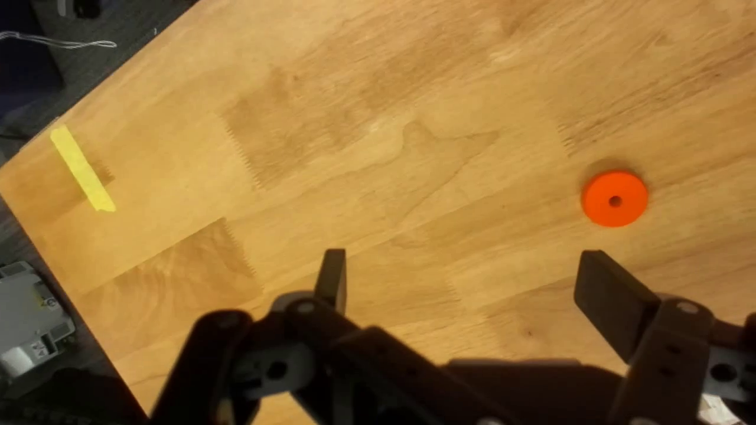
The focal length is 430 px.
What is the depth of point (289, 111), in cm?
32.7
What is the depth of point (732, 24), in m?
0.238
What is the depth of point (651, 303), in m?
0.124
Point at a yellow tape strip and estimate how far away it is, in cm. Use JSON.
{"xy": [82, 168], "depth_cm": 40.2}
